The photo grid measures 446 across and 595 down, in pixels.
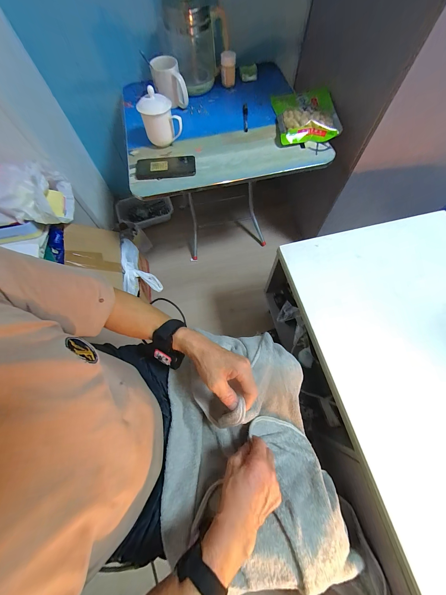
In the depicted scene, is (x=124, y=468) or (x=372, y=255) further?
(x=372, y=255)

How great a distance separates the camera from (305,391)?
69.0 centimetres

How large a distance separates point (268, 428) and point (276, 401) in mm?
59

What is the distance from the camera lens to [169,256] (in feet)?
3.666

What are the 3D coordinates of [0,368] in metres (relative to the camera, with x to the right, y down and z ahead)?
(-0.178, 0.057, 0.175)

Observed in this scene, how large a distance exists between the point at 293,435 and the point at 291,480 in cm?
7.4

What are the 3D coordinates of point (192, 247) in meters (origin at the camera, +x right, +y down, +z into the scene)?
(-0.151, -0.247, 1.083)

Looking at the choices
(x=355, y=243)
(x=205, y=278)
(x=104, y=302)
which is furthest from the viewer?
(x=205, y=278)

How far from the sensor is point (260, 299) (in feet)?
3.195

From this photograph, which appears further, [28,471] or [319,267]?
[319,267]

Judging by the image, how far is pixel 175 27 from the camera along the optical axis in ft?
1.887

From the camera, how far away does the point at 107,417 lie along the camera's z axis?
0.860 feet

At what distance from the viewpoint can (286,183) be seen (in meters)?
0.956

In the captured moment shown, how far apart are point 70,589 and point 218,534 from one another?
0.174 meters

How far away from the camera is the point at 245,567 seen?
326 mm

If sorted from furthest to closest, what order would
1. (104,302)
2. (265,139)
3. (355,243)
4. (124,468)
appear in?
(265,139) → (355,243) → (104,302) → (124,468)

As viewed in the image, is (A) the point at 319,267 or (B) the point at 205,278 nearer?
(A) the point at 319,267

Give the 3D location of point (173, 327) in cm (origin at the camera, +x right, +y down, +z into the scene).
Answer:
(-8.4, 5.2, 37.4)

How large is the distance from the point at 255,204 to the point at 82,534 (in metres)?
1.164

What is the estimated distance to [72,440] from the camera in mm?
212

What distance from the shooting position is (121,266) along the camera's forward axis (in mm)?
812

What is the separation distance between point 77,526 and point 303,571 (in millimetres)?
333

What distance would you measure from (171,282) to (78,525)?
0.905 m
